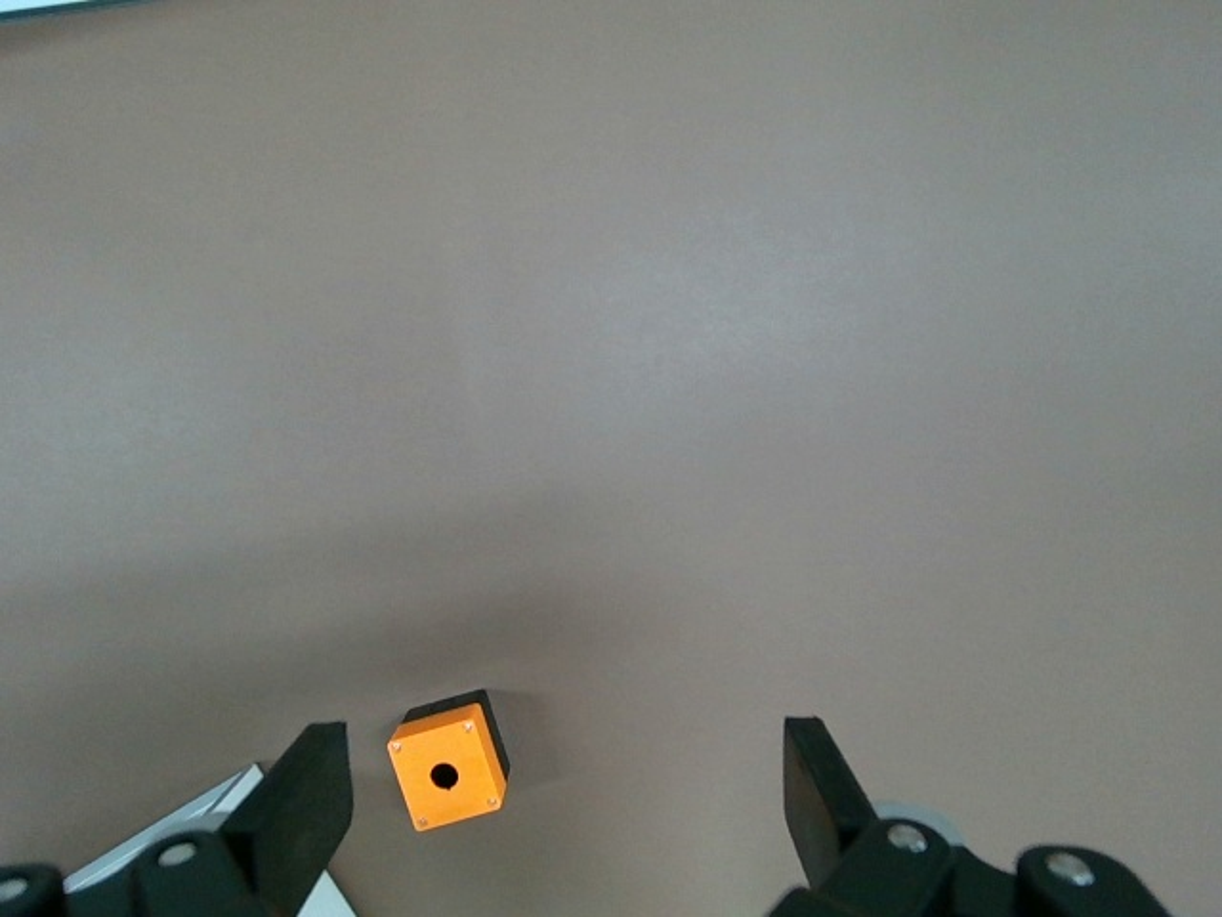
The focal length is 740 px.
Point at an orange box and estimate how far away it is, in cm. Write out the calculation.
Location: (447, 749)
Opposite edges: (431, 703), (468, 817)
Size in the image = sqrt((468 - 431)^2 + (817 - 703)^2) = 120 px
Real size ≈ 9.7 cm
Distance from the camera = focal length * real size / size in the image = 740 * 9.7 / 120 = 59.8 cm
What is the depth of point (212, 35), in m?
0.58
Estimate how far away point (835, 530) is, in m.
0.62
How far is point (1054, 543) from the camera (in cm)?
62.6
